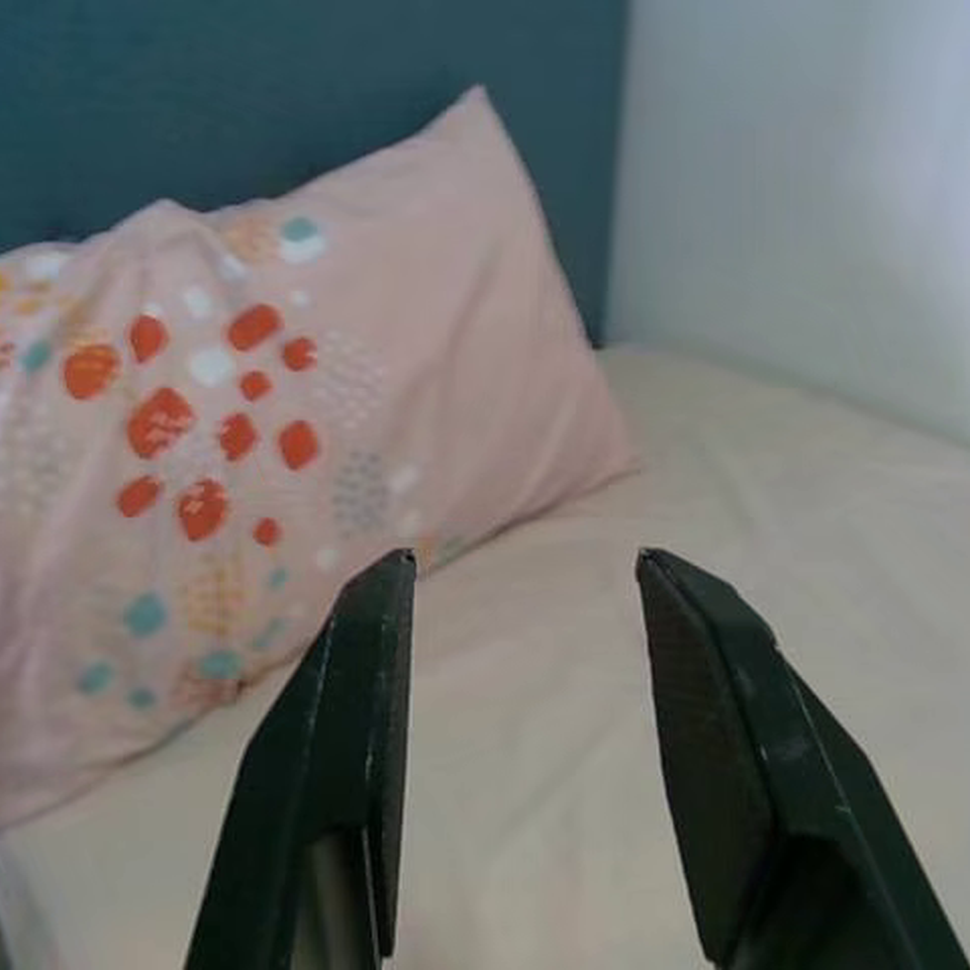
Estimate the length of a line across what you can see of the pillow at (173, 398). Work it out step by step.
Physical size ≈ 32.4 cm
Edges: (109, 231), (276, 665)
Apparent size = sqrt((276 - 109)^2 + (665 - 231)^2) = 465 px
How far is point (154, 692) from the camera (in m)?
0.546
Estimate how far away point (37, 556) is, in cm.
48.9
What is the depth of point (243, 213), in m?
0.595
